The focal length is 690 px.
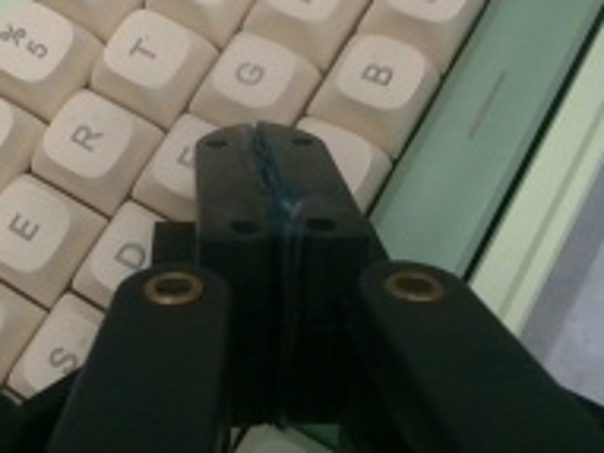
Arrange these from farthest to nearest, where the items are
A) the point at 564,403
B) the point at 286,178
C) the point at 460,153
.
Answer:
the point at 460,153
the point at 286,178
the point at 564,403

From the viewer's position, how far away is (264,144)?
0.327 feet

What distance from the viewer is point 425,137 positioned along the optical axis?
0.387 ft

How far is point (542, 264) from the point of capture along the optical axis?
117 millimetres

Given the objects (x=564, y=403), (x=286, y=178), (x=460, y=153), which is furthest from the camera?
(x=460, y=153)

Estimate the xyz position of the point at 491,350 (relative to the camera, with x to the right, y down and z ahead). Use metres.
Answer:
(0.018, 0.012, 0.070)

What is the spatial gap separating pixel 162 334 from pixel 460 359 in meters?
0.029

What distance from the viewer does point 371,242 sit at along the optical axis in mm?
88

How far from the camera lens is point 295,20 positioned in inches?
4.78

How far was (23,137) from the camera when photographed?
0.376 ft

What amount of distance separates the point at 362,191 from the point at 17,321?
0.059 metres

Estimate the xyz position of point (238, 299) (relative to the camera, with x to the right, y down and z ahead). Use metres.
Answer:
(-0.008, 0.009, 0.084)

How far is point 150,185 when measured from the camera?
0.112 metres

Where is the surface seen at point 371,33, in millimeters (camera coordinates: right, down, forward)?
(12, -34, 123)

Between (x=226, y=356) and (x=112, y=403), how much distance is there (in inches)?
0.50

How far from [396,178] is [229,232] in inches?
1.67

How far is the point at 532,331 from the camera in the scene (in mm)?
132

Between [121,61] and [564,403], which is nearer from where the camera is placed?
[564,403]

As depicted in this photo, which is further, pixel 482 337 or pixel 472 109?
pixel 472 109

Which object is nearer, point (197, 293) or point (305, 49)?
point (197, 293)

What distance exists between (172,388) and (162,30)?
0.255ft

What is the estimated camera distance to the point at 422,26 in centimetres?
12.1
